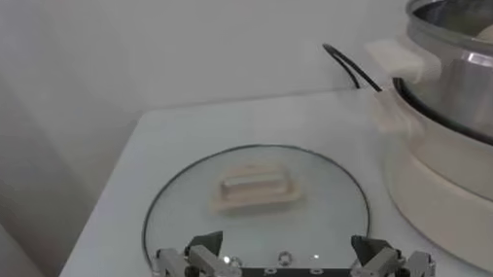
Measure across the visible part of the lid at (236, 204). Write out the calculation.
Physical size ≈ 27.5 cm
Opposite edges: (152, 203), (367, 208)
Size in the image = sqrt((367 - 152)^2 + (208 - 203)^2) = 215 px
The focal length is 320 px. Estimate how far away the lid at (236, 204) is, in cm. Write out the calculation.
Distance = focal length * physical size / size in the image = 320 * 27.5 / 215 = 40.9 cm
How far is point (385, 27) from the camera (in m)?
0.588
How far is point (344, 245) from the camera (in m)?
0.346
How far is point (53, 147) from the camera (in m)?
0.658
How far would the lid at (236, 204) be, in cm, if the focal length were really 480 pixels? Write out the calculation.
Distance = focal length * physical size / size in the image = 480 * 27.5 / 215 = 61.4 cm
